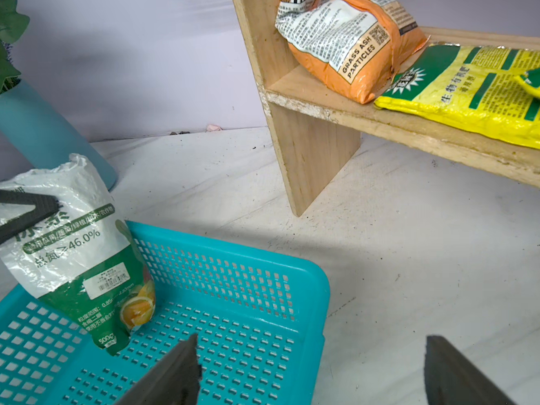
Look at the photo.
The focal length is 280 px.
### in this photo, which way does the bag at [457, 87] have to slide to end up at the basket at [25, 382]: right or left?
Left

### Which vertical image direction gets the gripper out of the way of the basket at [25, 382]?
Up

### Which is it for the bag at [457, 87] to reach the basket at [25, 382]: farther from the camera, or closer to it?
Farther

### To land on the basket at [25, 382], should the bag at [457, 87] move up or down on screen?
Down

